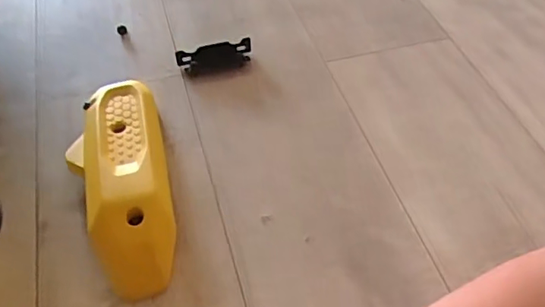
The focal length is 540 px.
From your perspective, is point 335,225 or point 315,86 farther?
point 315,86

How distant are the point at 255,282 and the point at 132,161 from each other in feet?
0.623

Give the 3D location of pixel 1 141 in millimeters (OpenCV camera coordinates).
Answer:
(-347, -15, 695)

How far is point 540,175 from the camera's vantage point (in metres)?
0.650

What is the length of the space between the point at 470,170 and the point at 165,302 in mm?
390

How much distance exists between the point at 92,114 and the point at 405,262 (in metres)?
0.407

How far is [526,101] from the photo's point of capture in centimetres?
75.4

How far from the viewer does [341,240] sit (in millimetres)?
599

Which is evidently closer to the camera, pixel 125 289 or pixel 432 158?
pixel 125 289

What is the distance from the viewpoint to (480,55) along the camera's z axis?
818 millimetres

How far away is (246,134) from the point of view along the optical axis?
0.686m

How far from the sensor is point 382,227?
1.996ft

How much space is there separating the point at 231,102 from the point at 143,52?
17.7cm

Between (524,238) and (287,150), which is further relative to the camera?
(287,150)

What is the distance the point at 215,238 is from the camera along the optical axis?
0.597 m

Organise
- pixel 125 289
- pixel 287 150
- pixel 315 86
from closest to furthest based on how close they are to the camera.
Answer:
pixel 125 289 < pixel 287 150 < pixel 315 86

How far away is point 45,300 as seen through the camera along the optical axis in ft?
1.816

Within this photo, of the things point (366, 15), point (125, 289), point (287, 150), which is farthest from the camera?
point (366, 15)

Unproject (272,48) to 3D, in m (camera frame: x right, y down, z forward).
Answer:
(-0.001, -0.154, 0.797)

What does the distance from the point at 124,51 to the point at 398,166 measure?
0.426 meters

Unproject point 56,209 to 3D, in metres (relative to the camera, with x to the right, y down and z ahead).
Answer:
(-0.246, 0.064, 0.620)

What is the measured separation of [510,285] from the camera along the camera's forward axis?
0.974ft

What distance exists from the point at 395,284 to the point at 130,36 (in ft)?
1.734
